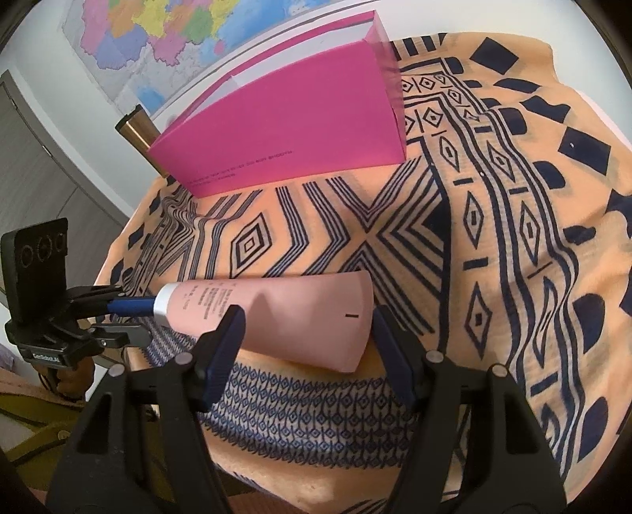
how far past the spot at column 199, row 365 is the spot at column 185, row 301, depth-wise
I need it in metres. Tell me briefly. Estimated 0.086 metres.
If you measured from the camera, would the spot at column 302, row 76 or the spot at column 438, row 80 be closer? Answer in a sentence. The closer one is the spot at column 302, row 76.
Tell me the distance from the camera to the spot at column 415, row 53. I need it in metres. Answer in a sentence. It's 0.245 metres away.
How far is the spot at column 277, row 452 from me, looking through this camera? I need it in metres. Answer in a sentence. I'd say 0.094 metres.
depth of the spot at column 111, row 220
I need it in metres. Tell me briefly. 1.115 metres from the camera.
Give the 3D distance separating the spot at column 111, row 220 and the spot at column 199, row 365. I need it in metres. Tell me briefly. roughly 1.558 metres
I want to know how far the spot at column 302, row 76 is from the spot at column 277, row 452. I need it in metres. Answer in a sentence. They're about 0.230 metres apart.
